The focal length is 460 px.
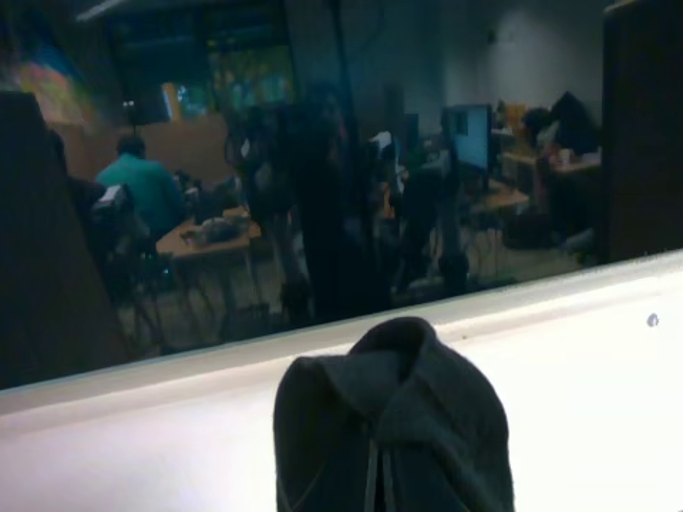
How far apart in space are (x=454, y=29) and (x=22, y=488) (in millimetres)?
673

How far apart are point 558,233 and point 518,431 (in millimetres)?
254

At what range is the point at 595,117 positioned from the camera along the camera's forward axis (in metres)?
0.490

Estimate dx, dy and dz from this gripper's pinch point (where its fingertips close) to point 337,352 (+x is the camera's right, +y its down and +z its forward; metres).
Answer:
(-0.011, 0.072, 0.417)

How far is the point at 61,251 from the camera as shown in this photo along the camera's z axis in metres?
0.503

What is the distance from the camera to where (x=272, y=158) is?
1.591 feet

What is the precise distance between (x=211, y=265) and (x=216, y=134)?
13.9cm

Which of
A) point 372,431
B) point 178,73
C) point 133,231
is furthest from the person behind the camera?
point 133,231

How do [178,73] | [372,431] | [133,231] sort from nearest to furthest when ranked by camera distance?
[372,431], [178,73], [133,231]

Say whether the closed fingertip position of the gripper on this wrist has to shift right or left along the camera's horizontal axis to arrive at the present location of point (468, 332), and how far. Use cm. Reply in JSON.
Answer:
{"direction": "right", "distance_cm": 13.7}

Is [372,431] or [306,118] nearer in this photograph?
[372,431]

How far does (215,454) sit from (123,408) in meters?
0.113

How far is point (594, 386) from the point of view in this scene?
0.551 metres

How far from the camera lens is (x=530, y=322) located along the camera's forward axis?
0.516 metres

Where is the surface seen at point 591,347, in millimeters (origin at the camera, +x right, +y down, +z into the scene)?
(304, 112, 533)

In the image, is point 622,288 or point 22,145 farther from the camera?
point 622,288

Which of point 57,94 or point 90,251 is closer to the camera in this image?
point 57,94

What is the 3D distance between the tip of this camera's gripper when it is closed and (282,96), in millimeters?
423

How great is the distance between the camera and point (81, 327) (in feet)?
1.734

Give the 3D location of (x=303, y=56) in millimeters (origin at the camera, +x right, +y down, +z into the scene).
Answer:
(-36, -195, 454)

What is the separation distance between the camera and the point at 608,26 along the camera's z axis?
1.513 ft

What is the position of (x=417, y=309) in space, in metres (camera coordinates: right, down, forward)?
(0.090, 0.062, 0.535)

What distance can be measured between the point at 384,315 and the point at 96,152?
1.123ft

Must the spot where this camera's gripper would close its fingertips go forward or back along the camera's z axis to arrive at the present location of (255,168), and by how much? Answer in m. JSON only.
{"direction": "forward", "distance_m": 0.392}

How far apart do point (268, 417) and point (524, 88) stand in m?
0.459

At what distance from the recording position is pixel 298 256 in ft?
1.701

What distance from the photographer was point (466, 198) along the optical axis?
510 mm
